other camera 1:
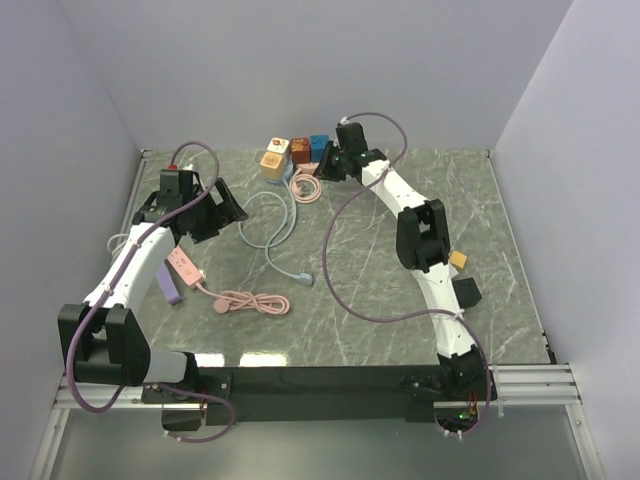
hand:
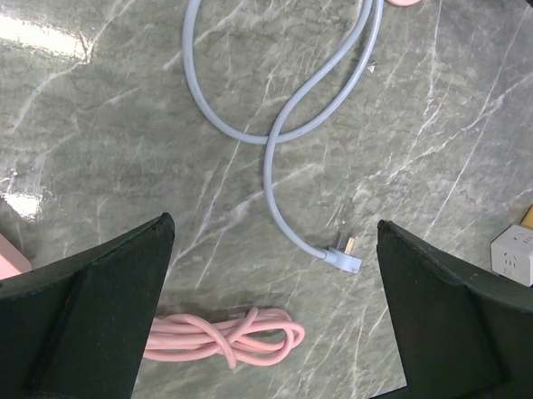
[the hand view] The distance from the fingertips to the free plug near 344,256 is 21.7 cm.
